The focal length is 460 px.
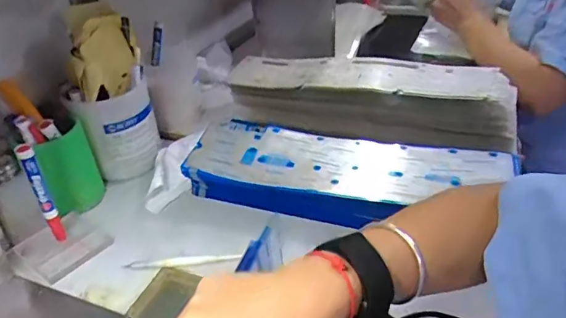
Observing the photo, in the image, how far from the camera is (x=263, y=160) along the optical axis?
0.618 meters

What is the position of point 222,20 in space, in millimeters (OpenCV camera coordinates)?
(-131, -304, 1001)

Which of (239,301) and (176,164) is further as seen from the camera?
(176,164)

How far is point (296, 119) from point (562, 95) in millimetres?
489

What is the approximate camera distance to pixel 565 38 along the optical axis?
0.727m

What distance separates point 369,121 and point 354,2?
2.743 feet

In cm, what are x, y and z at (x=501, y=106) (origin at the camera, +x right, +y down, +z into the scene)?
(29.1, -6.9, 61.1)

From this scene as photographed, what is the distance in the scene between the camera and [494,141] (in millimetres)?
643

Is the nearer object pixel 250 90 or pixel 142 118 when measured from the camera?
pixel 142 118

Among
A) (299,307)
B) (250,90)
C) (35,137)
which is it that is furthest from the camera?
(250,90)

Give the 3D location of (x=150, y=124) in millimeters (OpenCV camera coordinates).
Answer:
(-197, -51, 679)

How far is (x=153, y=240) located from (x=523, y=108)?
702 mm

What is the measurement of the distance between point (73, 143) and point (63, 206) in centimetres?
8.7

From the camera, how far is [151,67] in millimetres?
799

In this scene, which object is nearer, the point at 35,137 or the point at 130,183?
the point at 35,137

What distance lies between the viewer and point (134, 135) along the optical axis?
655 millimetres

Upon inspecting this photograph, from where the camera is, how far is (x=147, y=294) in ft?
1.678

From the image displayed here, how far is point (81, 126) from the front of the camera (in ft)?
2.045

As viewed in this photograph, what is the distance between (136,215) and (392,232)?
15.78 inches

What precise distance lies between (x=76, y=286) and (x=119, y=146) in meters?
0.210

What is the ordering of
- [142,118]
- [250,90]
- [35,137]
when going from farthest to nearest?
[250,90]
[142,118]
[35,137]

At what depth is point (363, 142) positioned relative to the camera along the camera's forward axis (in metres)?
0.636

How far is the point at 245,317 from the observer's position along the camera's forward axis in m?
0.272
